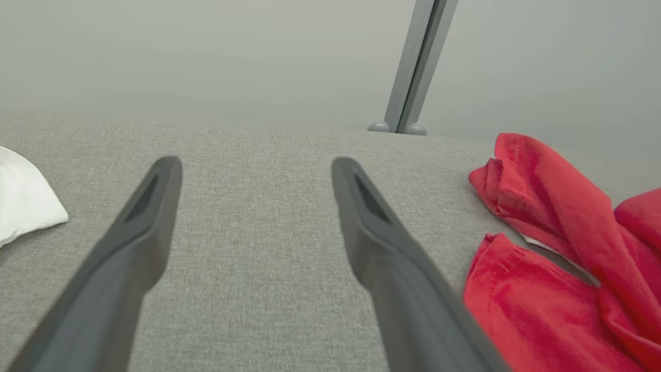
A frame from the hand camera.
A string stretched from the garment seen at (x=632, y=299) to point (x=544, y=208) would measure 7.0 cm.
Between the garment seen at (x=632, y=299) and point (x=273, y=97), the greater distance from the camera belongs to point (x=273, y=97).
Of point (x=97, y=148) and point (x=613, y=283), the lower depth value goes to point (x=613, y=283).
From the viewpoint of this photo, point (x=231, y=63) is 64.2 cm away.
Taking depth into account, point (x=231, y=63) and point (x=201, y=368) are 55.3 cm apart.
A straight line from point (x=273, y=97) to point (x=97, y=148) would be 41.2 cm long.
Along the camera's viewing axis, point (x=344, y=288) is 23.7 cm out.
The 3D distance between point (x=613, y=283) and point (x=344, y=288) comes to 15.2 cm.
